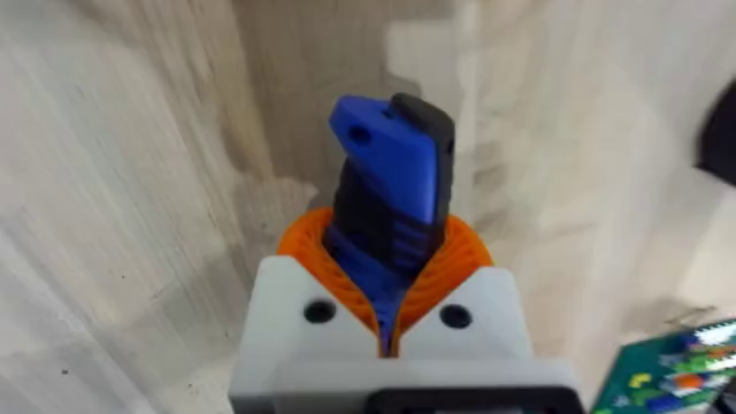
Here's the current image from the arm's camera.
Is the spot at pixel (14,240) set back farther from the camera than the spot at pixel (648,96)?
No
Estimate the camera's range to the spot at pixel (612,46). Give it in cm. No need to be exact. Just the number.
22
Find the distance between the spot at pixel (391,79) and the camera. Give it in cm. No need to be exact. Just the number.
20
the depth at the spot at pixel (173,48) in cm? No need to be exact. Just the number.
17
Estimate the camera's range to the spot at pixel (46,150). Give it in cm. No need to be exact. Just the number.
18
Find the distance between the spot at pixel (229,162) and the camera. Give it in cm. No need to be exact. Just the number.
20
